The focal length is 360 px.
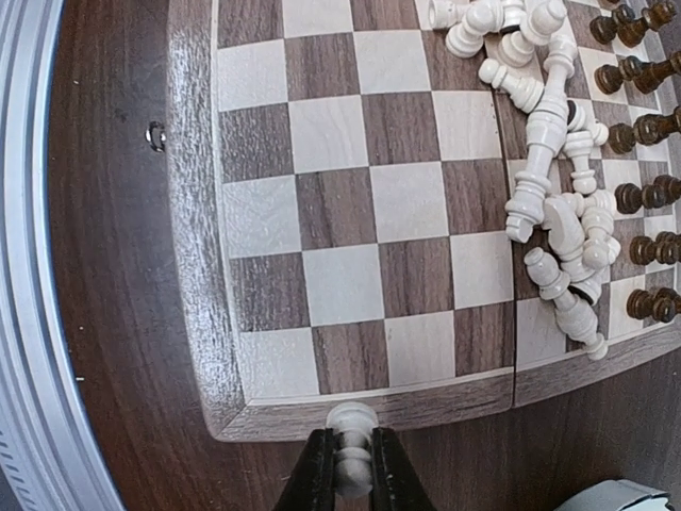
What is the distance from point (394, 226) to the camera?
141 mm

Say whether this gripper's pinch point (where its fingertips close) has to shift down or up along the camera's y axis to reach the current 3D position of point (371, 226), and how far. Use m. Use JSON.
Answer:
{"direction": "up", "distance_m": 0.065}

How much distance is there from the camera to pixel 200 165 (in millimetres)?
137

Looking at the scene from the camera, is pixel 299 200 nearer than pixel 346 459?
No

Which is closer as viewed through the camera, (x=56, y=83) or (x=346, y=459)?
(x=346, y=459)

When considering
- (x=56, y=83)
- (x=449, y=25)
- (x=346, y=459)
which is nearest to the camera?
(x=346, y=459)

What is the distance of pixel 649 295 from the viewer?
13.7 centimetres

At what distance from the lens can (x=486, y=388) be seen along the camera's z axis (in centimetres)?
14.7

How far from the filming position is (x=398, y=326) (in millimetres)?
144

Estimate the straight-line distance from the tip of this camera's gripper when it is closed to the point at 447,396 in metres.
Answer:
0.07

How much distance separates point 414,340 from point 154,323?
12.7cm

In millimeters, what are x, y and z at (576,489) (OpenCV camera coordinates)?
(165, 169, 183)

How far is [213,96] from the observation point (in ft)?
0.44

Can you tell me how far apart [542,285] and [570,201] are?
0.04 m

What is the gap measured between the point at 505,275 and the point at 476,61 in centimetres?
9.5

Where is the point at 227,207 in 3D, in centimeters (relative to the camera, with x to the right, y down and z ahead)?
(-4.7, -1.8, 13.9)

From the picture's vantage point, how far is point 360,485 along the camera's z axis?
0.246ft

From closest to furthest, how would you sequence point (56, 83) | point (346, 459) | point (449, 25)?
point (346, 459), point (449, 25), point (56, 83)

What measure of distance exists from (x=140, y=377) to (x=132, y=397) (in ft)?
0.05

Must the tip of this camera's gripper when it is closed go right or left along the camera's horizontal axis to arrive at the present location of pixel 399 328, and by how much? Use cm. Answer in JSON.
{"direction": "right", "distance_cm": 2.0}

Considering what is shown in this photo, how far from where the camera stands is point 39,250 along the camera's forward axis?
15.9 centimetres

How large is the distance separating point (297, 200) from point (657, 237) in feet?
0.62

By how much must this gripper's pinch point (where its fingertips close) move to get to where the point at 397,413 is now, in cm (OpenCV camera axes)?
(2.1, 1.5, 5.4)

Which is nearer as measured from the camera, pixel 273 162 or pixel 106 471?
pixel 273 162

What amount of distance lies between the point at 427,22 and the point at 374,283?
117mm

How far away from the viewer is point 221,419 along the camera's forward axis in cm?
14.4

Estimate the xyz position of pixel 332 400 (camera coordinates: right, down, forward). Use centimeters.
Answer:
(-0.5, 6.2, 14.5)
